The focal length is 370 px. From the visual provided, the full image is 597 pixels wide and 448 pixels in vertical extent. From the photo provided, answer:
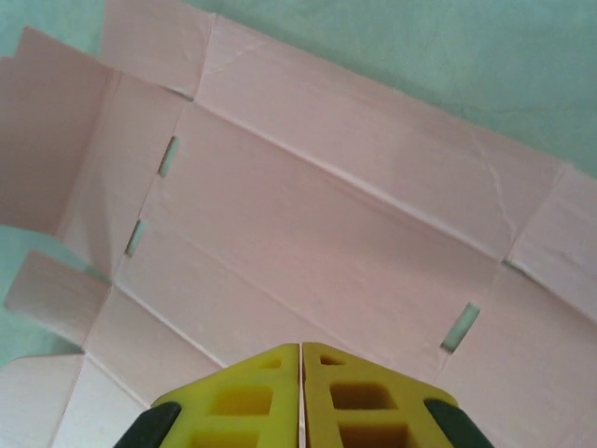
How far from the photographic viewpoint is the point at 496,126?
0.128m

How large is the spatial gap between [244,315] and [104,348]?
86 mm

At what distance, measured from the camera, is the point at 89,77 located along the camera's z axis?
0.614 ft

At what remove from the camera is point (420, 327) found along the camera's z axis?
138mm

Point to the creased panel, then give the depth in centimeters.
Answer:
(327, 215), 14.9 centimeters

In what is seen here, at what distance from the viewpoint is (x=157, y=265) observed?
17.8 centimetres

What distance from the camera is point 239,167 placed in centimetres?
16.1

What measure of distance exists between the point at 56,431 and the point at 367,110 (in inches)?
9.30

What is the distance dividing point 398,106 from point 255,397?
0.372ft

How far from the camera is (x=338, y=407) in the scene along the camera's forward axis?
0.237ft

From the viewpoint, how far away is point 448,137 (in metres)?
0.133

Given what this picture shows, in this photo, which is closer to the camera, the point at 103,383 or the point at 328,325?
the point at 328,325

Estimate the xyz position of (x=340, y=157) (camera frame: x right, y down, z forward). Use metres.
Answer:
(0.019, -0.027, 0.146)

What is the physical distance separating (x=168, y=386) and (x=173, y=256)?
0.212ft

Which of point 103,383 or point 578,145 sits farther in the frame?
point 103,383

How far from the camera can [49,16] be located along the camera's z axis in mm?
196

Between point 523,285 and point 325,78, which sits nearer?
point 523,285

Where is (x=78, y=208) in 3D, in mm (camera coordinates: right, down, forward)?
(-114, -9, 193)
